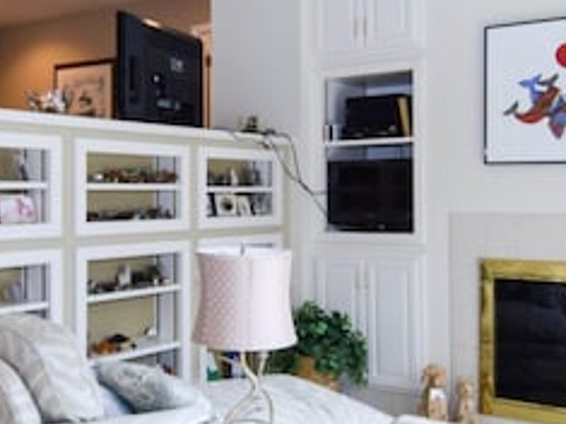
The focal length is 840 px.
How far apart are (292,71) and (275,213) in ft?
2.89

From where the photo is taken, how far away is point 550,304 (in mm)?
4542

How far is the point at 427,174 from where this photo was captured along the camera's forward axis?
485 centimetres

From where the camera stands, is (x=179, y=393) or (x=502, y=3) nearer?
(x=179, y=393)

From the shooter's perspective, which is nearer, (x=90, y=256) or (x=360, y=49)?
(x=90, y=256)

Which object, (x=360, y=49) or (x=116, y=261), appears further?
(x=360, y=49)

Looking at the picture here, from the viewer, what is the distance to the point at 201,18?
7046 millimetres

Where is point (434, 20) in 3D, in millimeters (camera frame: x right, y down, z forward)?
(844, -1080, 4817)

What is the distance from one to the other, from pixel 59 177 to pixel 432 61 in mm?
2282

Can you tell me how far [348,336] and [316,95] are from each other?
1469 millimetres

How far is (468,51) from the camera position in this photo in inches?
186

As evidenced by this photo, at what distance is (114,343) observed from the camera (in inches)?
163

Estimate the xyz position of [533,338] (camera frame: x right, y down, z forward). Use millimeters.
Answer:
(1308, 664, 4587)

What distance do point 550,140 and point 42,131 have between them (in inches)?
102

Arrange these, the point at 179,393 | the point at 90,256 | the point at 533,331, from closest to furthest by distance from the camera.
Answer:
1. the point at 179,393
2. the point at 90,256
3. the point at 533,331

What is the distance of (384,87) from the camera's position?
5361mm

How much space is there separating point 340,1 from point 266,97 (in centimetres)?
74

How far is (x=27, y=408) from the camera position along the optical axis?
2689 mm

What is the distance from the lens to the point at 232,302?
8.03 ft

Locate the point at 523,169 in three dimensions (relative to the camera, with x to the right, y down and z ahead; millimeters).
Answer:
(1264, -226, 4586)

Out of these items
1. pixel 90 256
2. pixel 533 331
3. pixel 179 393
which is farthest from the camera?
pixel 533 331

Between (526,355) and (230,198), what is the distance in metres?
1.81

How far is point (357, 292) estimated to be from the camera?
5051 mm
